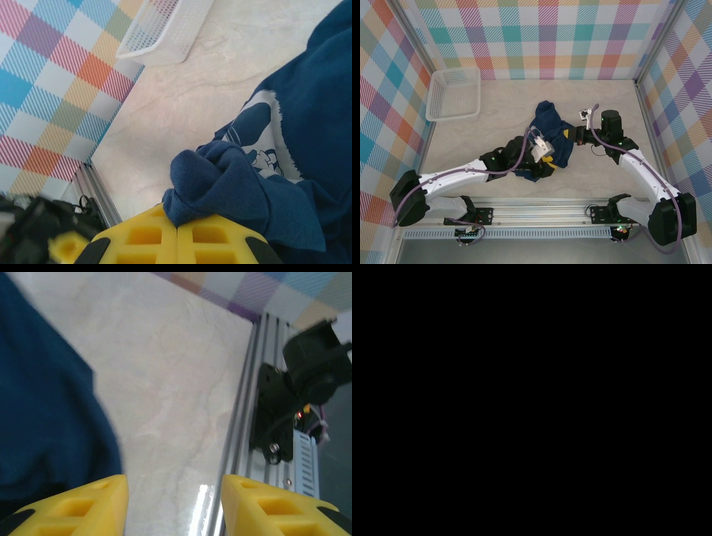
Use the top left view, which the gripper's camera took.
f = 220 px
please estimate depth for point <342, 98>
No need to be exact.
Roughly 9 inches from the viewpoint.

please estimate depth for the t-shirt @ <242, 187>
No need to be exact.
Roughly 3 inches from the viewpoint.

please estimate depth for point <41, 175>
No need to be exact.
Roughly 28 inches from the viewpoint.

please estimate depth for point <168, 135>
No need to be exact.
Roughly 19 inches from the viewpoint.

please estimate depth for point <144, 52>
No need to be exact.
Roughly 20 inches from the viewpoint.

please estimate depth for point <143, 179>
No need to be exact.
Roughly 19 inches from the viewpoint.

